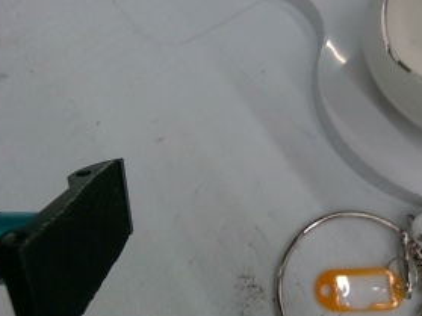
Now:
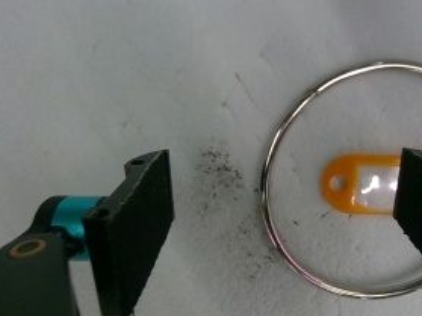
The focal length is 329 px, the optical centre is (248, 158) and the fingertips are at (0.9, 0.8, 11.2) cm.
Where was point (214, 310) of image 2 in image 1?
out of view
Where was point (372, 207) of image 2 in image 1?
[353, 307]
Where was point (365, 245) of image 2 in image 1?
out of view
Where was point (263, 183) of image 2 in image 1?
[277, 293]
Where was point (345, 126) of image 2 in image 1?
[325, 252]
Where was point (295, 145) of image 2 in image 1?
[295, 267]
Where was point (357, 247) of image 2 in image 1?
out of view
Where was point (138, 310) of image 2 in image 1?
out of view
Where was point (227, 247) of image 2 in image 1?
out of view
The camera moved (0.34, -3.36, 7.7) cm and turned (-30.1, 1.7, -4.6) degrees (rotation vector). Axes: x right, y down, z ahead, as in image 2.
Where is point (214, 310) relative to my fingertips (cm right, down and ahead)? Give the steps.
Match in image 1: out of view, so can't triangulate
Depth by eye ≈ 12.4 cm
Right of the camera = (x - centre x) * depth / focal length = (214 - 248) * 12.4 / 329 = -1.3 cm
Down from the camera = (y - centre y) * depth / focal length = (310 - 158) * 12.4 / 329 = 5.7 cm
Offset = (right, down, depth) - fingertips = (-1.3, 5.7, 12.4) - (0.9, 0.8, 11.2) = (-2.2, 4.9, 1.2) cm
Is that point where the fingertips would close? no
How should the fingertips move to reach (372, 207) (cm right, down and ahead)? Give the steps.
Match in image 1: (353, 307)
Lens distortion: small
Corrected for the turn = (353, 307) rotated by (30.1, -1.7, 4.6) degrees = (329, 131)
Disparity in y = 131 - 207 = -76 px
Pixels from centre = 131 - 158 = -27 px
Depth = (focal length * move down - pixels from centre * move ahead) / disparity = (329 * (-3.36) - (-27) * 7.7) / (-76) = (-1105.44 - (-207.9)) / (-76) = -897.54 / (-76) = 11.8 cm
Right of the camera = (x - centre x) * depth / focal length = (372 - 248) * 11.8 / 329 = 4.4 cm
Down from the camera = (y - centre y) * depth / focal length = (207 - 158) * 11.8 / 329 = 1.8 cm
Offset = (right, down, depth) - fingertips = (4.4, 1.8, 11.8) - (0.9, 0.8, 11.2) = (3.5, 1.0, 0.6) cm
Is that point where the fingertips would close? maybe
